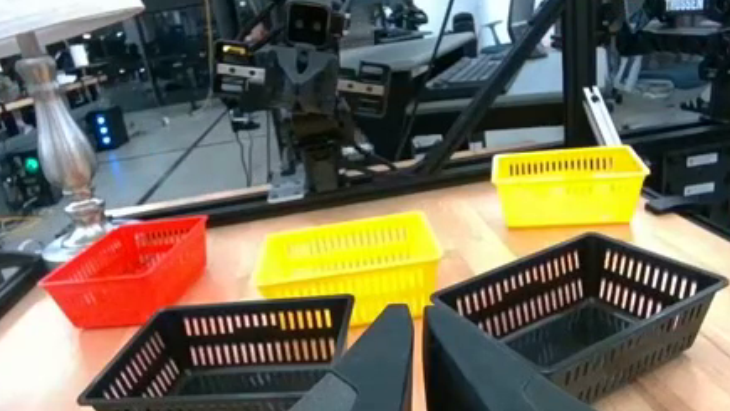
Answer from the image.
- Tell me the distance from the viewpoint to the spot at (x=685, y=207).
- 57.3cm
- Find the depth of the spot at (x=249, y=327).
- 39.9cm
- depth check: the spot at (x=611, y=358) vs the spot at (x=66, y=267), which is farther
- the spot at (x=66, y=267)
